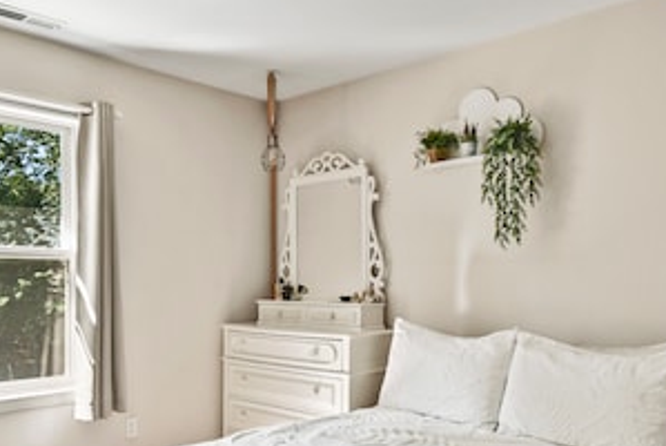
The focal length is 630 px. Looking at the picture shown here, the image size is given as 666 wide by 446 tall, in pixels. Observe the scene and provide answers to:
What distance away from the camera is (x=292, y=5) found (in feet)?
9.54

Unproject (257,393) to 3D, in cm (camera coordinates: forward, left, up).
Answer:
(370, 46, -103)

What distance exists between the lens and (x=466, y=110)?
3.47 m

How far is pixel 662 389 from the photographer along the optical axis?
2.41 metres

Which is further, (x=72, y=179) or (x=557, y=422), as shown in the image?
(x=72, y=179)

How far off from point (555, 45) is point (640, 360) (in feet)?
5.03

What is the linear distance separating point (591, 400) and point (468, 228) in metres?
1.18

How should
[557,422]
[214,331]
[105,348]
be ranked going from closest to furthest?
1. [557,422]
2. [105,348]
3. [214,331]

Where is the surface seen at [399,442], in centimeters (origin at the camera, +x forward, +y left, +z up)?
(241, -25, -85)

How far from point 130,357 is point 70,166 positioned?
111 cm

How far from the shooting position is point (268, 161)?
3331 millimetres

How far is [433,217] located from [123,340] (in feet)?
6.02

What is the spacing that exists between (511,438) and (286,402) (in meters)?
1.42

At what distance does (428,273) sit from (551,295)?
0.68 m

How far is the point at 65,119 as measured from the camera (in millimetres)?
3263

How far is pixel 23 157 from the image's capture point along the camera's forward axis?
10.4 feet

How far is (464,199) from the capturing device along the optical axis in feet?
11.4

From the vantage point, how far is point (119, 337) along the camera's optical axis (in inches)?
127

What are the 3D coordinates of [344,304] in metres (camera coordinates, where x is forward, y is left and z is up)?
(3.69, -0.05, -0.49)

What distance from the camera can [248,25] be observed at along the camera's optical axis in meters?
3.11

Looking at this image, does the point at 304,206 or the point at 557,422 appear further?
the point at 304,206

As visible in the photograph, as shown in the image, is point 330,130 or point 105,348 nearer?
point 105,348

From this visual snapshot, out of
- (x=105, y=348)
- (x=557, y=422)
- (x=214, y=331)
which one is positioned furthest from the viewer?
(x=214, y=331)
